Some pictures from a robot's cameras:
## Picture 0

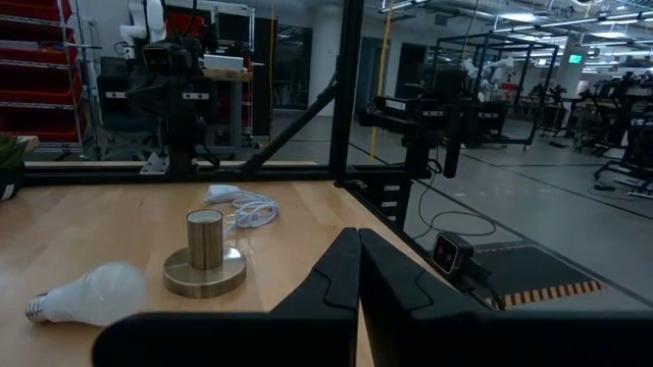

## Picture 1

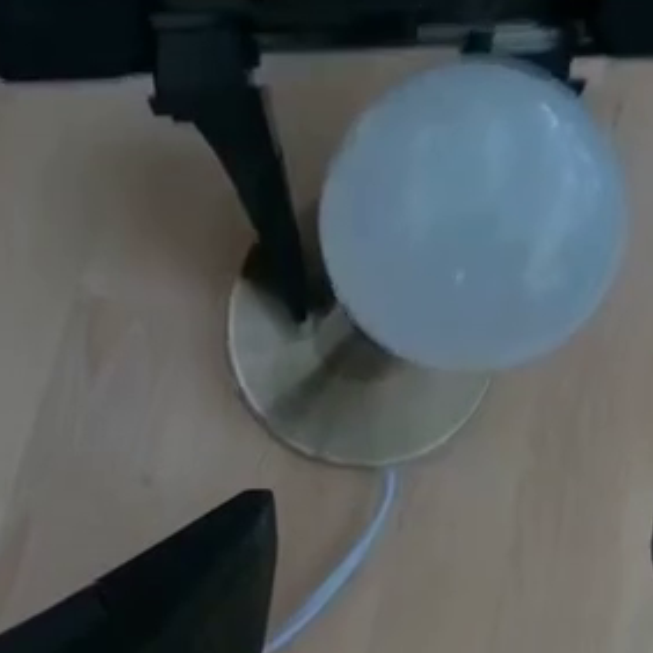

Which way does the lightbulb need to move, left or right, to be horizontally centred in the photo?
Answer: left
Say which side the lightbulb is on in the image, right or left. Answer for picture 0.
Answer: left
